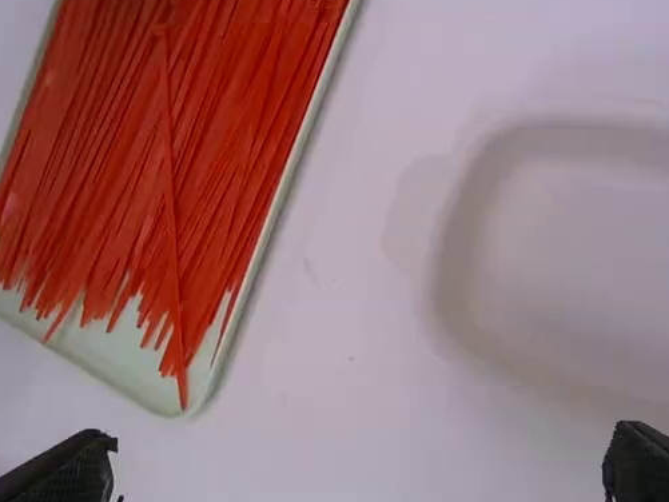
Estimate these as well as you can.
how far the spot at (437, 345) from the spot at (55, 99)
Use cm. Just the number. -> 35.3
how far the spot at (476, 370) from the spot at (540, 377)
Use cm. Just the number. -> 3.3
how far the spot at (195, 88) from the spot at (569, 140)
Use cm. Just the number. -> 24.5
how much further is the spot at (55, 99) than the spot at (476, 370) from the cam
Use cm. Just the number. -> 14.3
